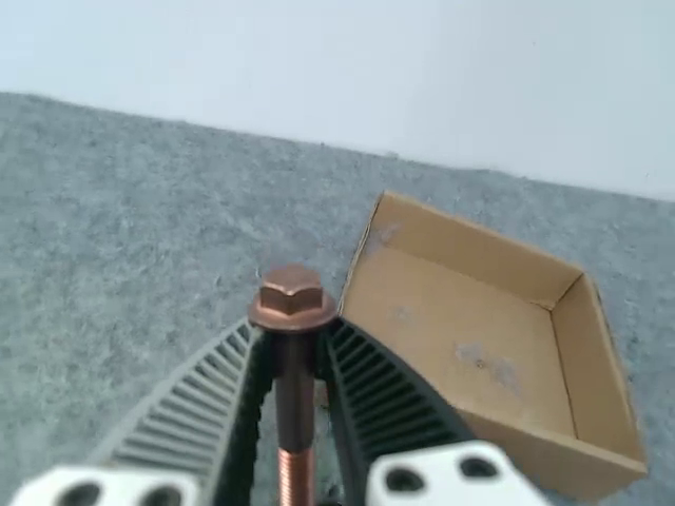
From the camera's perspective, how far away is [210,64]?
0.41 metres

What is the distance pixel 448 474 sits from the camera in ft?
0.23

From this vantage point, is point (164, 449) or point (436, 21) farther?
point (436, 21)

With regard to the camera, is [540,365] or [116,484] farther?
[540,365]

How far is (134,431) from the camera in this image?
82 millimetres

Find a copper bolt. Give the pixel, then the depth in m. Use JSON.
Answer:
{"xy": [290, 348], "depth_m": 0.113}

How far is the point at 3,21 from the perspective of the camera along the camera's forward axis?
0.37 metres

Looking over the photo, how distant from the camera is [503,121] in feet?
1.55

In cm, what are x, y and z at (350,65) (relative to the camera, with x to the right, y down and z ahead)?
(1.4, -16.8, 42.0)

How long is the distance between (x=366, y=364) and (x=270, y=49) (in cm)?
37.0

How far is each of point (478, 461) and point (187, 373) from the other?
2.23 inches

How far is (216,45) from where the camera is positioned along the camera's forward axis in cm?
40.0

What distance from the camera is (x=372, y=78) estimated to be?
0.43m

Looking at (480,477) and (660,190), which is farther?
(660,190)

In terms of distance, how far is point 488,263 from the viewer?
1.197 feet

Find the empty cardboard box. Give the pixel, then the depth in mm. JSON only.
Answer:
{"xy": [475, 317], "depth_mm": 349}

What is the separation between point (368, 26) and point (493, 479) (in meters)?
0.40

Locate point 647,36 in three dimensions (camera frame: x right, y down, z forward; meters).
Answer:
(0.277, -0.195, 0.421)

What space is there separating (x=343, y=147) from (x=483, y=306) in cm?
21.6
